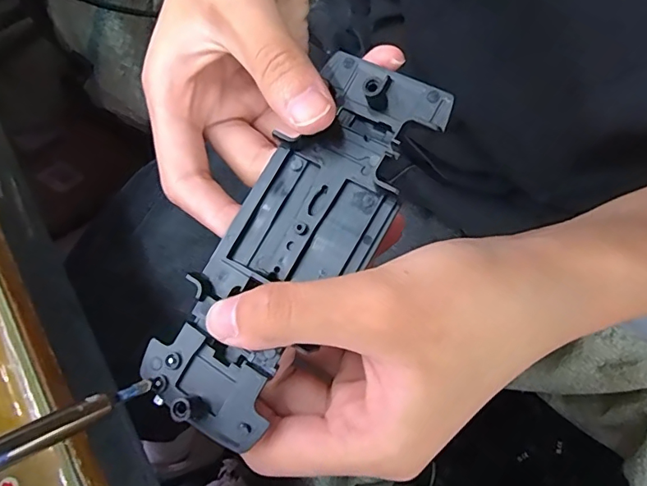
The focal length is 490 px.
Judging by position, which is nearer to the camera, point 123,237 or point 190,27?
point 190,27

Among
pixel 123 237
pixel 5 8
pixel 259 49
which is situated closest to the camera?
pixel 259 49

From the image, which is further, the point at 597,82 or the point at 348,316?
the point at 597,82

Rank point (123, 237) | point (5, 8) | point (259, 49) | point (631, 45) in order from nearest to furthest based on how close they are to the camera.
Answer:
point (259, 49) → point (631, 45) → point (123, 237) → point (5, 8)

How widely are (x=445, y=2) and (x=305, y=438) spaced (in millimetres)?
265

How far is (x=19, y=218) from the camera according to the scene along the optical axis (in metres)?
0.206

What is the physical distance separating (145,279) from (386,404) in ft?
0.954

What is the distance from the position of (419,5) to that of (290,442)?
0.274m

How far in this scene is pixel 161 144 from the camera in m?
0.173

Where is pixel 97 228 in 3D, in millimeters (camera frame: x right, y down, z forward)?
(-186, -12, 403)

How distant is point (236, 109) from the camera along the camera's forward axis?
0.186 meters

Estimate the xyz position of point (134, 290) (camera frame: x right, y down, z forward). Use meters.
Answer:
(-0.147, 0.037, 0.380)

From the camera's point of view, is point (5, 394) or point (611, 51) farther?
point (611, 51)

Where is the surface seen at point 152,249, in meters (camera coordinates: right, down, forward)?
(-0.135, 0.005, 0.385)

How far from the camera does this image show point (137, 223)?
39.4cm

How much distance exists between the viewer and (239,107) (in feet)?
0.611

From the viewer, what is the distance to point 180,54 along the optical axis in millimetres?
170

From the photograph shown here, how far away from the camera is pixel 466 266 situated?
134 millimetres

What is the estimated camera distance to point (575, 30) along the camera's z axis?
24.8cm

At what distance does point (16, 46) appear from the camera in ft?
2.022

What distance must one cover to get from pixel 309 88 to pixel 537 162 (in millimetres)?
184

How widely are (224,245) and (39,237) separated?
0.331 ft

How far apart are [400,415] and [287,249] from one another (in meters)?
0.060
